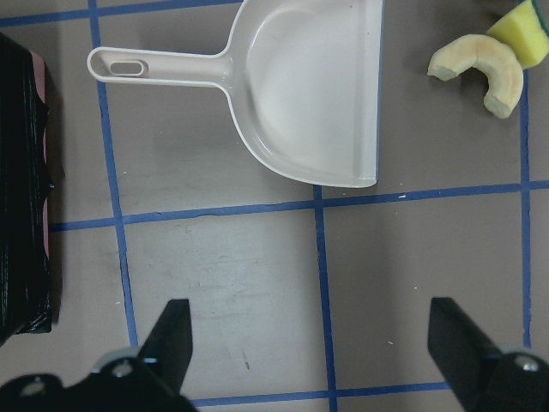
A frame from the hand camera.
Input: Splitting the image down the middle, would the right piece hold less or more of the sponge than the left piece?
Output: More
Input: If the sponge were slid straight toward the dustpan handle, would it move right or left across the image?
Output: Left
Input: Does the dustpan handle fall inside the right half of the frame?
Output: No
